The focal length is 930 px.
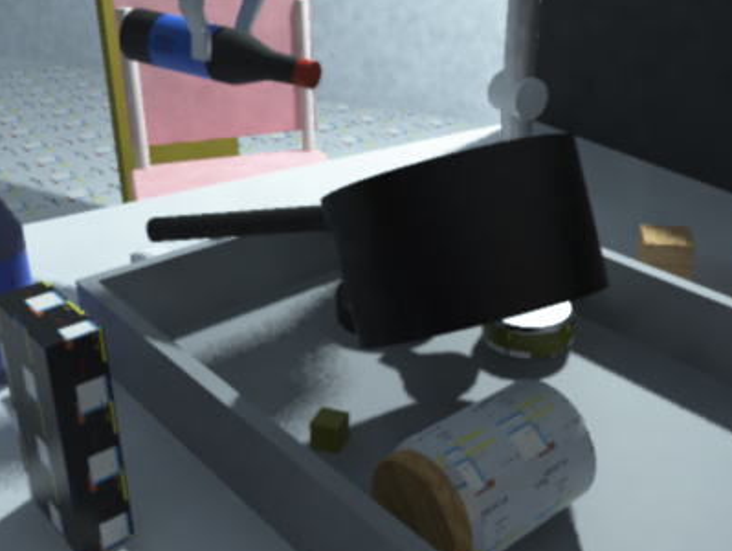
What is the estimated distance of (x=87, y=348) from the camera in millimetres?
579

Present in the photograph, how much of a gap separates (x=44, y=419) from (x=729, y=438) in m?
0.50

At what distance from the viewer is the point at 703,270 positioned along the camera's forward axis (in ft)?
3.23

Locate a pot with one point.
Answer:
(444, 237)

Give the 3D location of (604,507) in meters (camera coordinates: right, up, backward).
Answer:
(0.167, -0.162, -0.651)

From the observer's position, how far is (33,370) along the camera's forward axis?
23.29 inches

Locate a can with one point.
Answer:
[532, 333]

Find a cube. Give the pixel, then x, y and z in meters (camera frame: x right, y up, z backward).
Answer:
(666,248), at (0.308, 0.027, -0.929)

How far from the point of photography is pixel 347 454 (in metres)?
0.72

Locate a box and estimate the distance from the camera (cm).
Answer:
(65, 416), 58.6 cm

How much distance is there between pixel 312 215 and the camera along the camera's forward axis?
0.74m

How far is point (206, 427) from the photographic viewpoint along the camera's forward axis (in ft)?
2.28

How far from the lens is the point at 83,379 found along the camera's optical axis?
585mm

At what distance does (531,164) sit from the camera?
2.026ft

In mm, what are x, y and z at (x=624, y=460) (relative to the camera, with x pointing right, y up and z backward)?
(195, -139, -697)

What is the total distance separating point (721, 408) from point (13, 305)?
54.1cm
